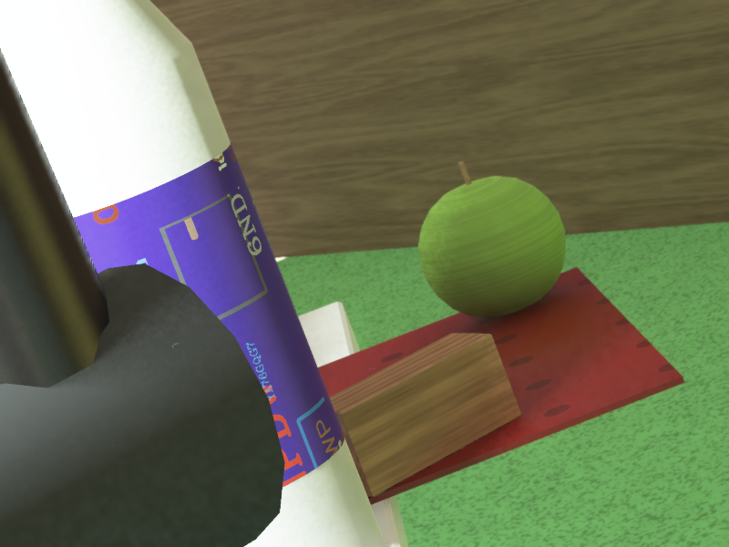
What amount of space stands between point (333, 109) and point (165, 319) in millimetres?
4651

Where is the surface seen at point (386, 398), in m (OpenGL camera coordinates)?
(0.008, -0.046, -1.068)

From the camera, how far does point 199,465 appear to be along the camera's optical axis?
772 millimetres

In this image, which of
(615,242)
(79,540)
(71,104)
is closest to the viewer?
(79,540)

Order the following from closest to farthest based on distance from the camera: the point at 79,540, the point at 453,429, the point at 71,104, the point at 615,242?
the point at 79,540 → the point at 71,104 → the point at 453,429 → the point at 615,242

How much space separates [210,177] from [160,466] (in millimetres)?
219

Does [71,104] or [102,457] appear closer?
[102,457]

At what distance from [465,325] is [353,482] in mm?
284

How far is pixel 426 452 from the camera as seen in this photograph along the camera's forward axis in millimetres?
1076

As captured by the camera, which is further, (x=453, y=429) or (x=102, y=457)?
(x=453, y=429)

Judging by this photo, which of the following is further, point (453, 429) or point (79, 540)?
point (453, 429)

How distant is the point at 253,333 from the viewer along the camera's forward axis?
971mm

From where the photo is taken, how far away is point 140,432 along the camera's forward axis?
76.2cm

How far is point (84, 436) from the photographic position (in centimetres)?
75.4

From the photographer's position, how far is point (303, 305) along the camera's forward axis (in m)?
5.257

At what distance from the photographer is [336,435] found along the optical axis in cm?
99.8

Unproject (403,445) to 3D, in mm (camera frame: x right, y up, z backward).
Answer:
(14, -63, -1071)

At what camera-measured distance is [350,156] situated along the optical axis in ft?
17.859

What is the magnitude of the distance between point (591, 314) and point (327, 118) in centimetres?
425.6

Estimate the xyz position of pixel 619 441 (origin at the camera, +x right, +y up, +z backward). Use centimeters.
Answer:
(32.5, -21.4, -371.8)

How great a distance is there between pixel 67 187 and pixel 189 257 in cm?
4.6

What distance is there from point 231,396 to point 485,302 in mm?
473

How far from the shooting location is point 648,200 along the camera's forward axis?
15.758 ft
